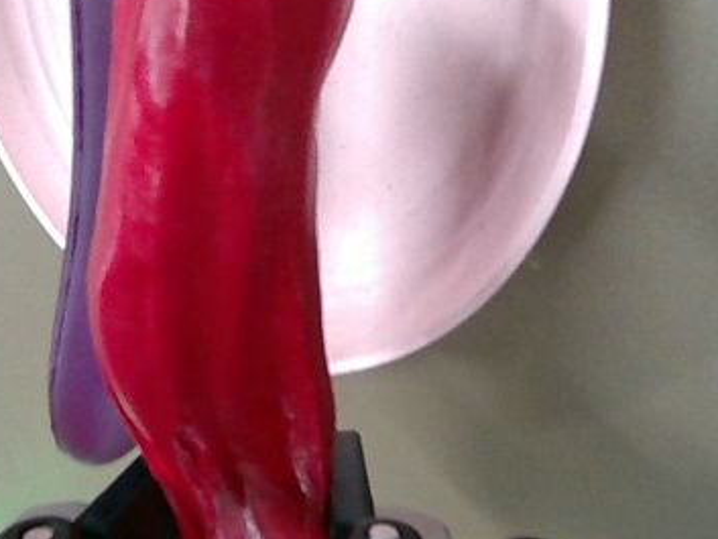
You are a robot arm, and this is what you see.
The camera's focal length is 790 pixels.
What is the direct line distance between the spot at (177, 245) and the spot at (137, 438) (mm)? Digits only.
35
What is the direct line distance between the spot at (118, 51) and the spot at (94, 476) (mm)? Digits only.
280
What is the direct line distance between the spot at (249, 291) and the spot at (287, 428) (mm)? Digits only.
24
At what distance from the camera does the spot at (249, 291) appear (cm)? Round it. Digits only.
11
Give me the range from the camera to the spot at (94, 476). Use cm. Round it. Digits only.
34
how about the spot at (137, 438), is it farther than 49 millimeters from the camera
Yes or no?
Yes
